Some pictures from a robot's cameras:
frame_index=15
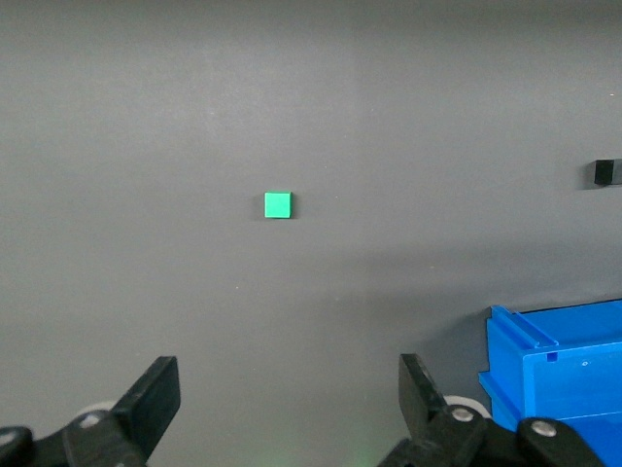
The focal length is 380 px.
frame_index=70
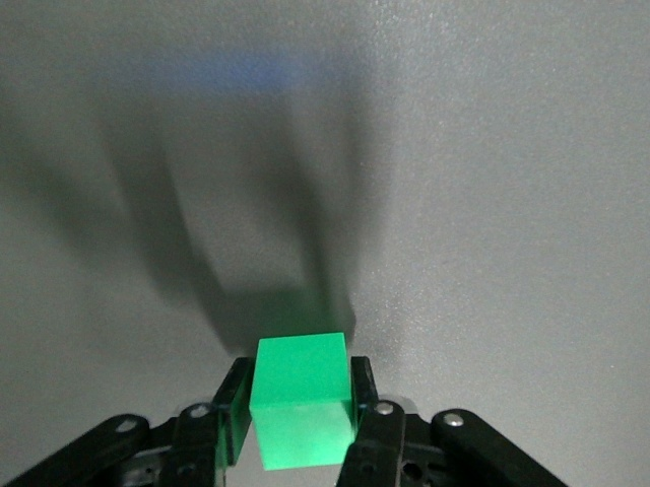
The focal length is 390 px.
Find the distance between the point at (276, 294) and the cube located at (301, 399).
About 39 millimetres
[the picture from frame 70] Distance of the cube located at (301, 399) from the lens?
About 132 millimetres
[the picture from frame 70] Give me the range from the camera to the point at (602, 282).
About 153 millimetres
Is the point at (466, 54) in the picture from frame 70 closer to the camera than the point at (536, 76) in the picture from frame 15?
Yes
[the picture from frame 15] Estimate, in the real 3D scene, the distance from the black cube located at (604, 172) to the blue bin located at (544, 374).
About 332 millimetres
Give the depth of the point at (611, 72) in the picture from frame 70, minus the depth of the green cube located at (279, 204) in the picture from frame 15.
-431 millimetres
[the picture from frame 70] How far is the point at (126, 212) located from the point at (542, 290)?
About 156 millimetres
